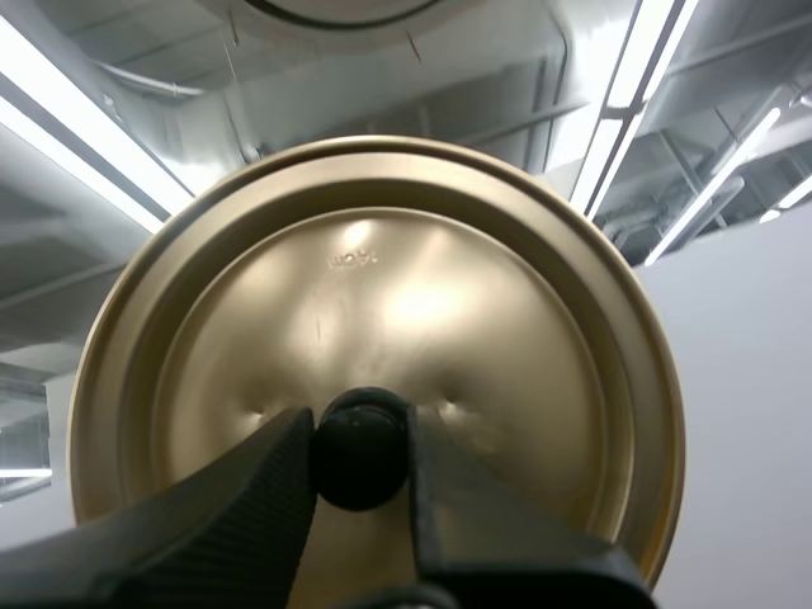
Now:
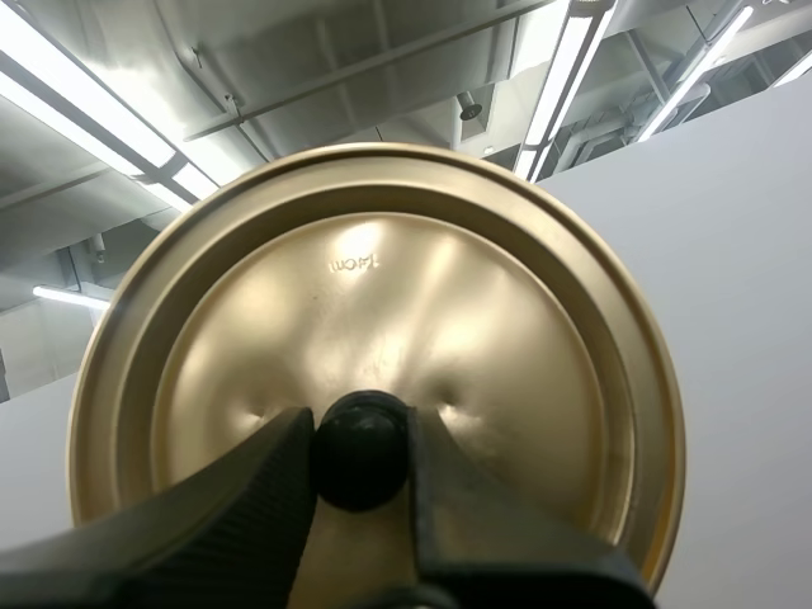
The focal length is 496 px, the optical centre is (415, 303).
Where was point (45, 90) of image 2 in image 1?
[127, 184]
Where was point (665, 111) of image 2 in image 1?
[699, 201]
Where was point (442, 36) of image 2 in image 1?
[481, 136]
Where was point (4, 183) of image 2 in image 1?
[79, 261]
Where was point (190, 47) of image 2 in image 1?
[254, 146]
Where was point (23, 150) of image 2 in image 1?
[99, 233]
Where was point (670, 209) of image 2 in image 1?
[697, 318]
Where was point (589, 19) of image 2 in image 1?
[619, 121]
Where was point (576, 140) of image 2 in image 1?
[611, 228]
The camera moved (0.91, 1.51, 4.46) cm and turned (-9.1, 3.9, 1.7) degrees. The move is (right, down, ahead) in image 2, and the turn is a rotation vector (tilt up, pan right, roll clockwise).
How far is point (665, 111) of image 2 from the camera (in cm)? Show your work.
In image 1: (699, 201)
Lens distortion: small
Without the rotation = (699, 201) rotated by (9.1, -3.9, -1.7) degrees = (664, 113)
Parallax in y = 113 - 111 = 2 px, too small to triangulate
Depth: about 396.0 cm
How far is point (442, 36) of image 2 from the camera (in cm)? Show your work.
In image 1: (481, 136)
Lens distortion: small
Without the rotation = (481, 136) rotated by (9.1, -3.9, -1.7) degrees = (444, 42)
Parallax in y = 42 - 36 = 6 px, too small to triangulate
Depth: about 210.9 cm
